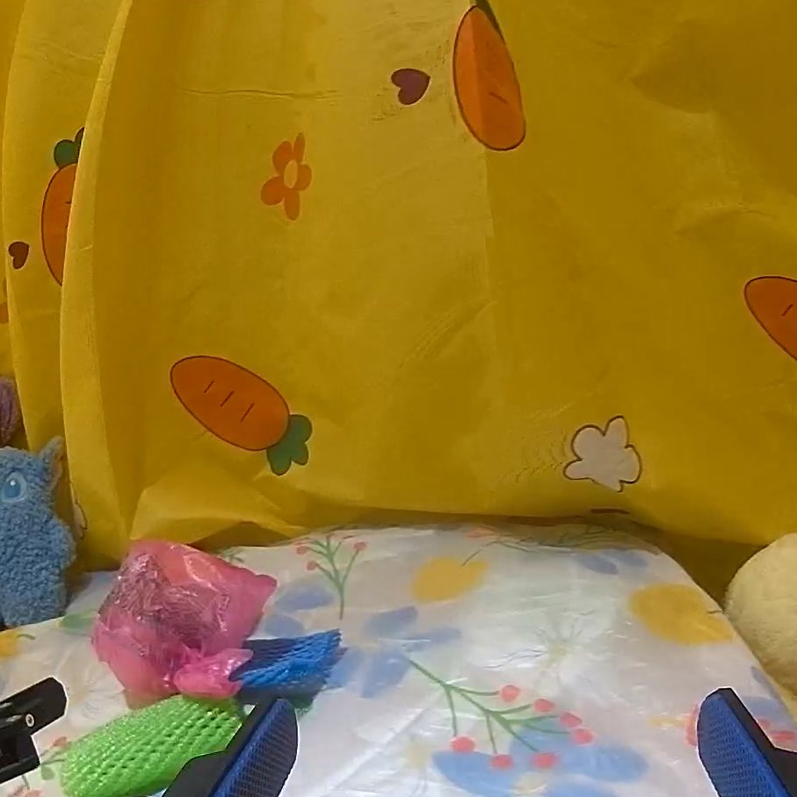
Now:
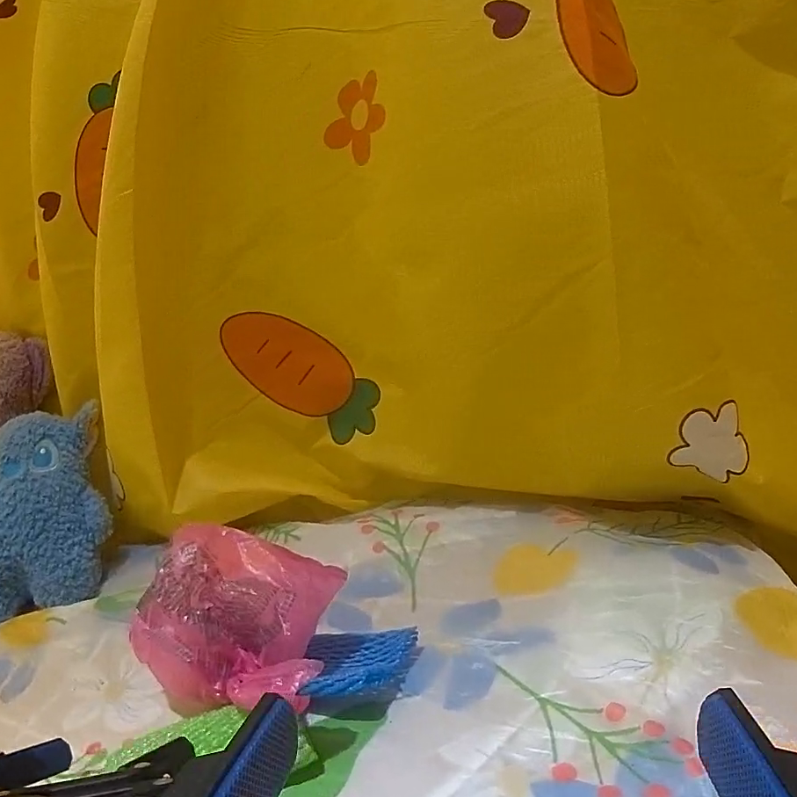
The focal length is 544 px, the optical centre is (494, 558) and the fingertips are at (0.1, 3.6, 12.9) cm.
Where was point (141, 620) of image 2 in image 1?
[101, 623]
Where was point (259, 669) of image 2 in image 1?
[200, 660]
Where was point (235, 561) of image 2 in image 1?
[181, 570]
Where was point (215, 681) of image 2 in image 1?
[164, 674]
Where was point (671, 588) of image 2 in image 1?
[571, 588]
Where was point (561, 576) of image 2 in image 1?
[472, 583]
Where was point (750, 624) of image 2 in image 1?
[643, 616]
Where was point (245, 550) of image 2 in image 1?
[190, 562]
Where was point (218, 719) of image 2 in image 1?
[166, 705]
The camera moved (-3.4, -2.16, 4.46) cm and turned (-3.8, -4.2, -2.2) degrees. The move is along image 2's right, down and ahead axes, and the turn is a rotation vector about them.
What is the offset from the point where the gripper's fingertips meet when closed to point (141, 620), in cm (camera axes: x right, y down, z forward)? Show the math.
Same point in image 1: (101, 623)
Lens distortion: large, but it has little effect on this depth
Corrected for the turn = (101, 623) rotated by (3.8, 4.2, 2.2) degrees = (159, 571)
Shift in y = 571 - 620 = -49 px
Pixels from centre = 571 - 558 = 13 px
Depth = (focal length * move down - pixels from centre * move ahead) / shift = (544 * (-2.16) - 13 * 4.46) / (-49) = (-1175.04 - 57.98) / (-49) = -1233.02 / (-49) = 25.2 cm
Right of the camera: about -19.4 cm
Down from the camera: about 3.4 cm
Offset = (right, down, depth) - fingertips = (-19.4, 3.4, 25.2) - (0.1, 3.6, 12.9) = (-19.5, -0.2, 12.3) cm
Would the fingertips close on that exact spot? no
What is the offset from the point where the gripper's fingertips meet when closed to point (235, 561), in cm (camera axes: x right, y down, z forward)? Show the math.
Same point in image 1: (181, 570)
Lens distortion: large, but it has little effect on this depth
Corrected for the turn = (181, 570) rotated by (3.8, 4.2, 2.2) degrees = (232, 523)
Shift in y = 523 - 561 = -38 px
Pixels from centre = 523 - 558 = -35 px
Depth = (focal length * move down - pixels from centre * move ahead) / shift = (544 * (-2.16) - (-35) * 4.46) / (-38) = (-1175.04 - (-156.1)) / (-38) = -1018.94 / (-38) = 26.8 cm
Right of the camera: about -13.9 cm
Down from the camera: about 0.1 cm
Offset = (right, down, depth) - fingertips = (-13.9, 0.1, 26.8) - (0.1, 3.6, 12.9) = (-14.0, -3.5, 13.9) cm
Would the fingertips close on that exact spot? no
